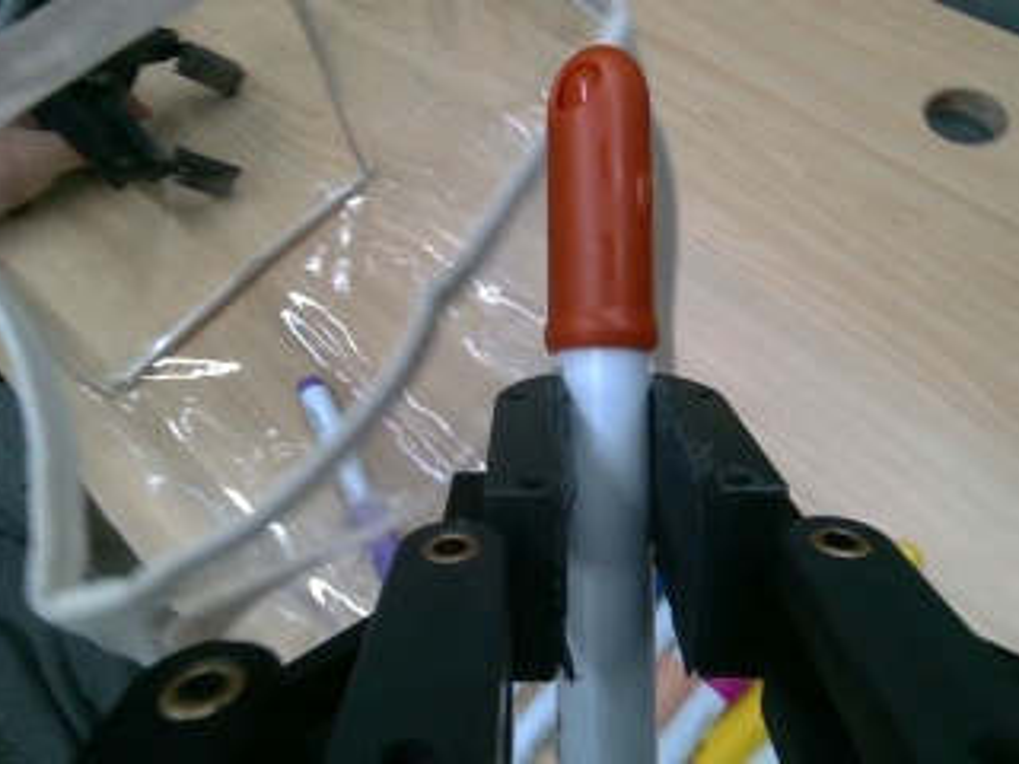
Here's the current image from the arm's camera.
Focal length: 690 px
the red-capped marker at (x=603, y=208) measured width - 1.7 cm.
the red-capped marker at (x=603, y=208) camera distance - 10.7 cm.
